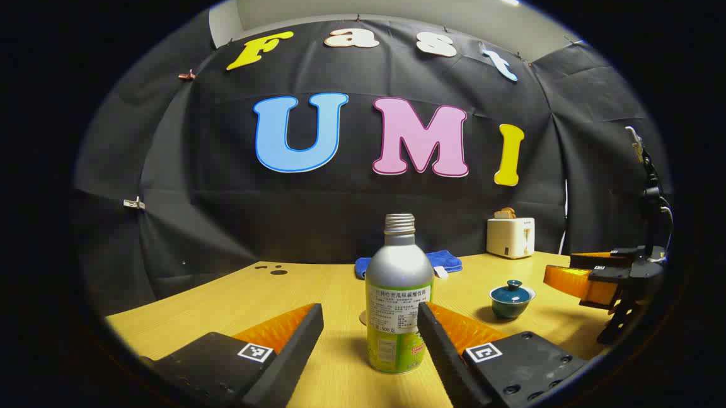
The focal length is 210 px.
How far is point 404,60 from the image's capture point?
53.6cm

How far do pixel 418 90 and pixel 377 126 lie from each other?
214mm

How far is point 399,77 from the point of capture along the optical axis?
543mm

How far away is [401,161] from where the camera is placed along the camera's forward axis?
0.564 m

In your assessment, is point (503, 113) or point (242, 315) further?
point (503, 113)

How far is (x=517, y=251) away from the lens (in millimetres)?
483

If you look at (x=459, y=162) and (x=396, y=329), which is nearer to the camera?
(x=396, y=329)

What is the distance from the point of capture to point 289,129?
537mm

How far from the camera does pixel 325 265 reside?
1.950 feet

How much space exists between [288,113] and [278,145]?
0.396ft

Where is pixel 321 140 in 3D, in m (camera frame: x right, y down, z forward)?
(-0.120, -0.205, 0.539)

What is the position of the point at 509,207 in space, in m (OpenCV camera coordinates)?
(0.543, 0.009, 0.606)

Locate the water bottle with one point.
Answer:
[399, 297]

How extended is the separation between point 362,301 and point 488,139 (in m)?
0.709

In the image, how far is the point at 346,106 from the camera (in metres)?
0.546

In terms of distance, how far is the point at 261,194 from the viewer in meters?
0.558

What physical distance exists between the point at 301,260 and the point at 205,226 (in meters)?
0.369

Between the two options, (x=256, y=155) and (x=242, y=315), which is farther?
(x=256, y=155)
